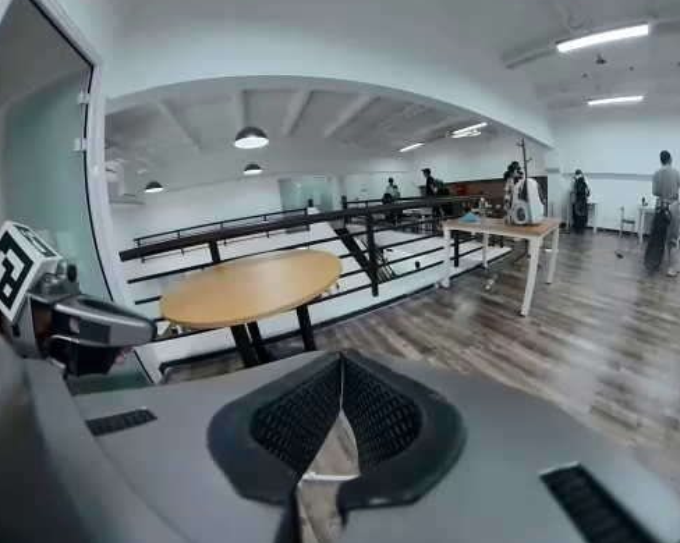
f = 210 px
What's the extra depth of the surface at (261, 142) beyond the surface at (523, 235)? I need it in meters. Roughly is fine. 1.4
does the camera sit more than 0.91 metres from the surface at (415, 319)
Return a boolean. true
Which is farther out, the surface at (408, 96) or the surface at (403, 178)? surface at (403, 178)
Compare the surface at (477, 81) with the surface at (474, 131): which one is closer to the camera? surface at (477, 81)
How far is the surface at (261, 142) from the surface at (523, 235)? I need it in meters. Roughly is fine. 3.5
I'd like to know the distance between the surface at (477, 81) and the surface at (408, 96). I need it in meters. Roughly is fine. 1.4
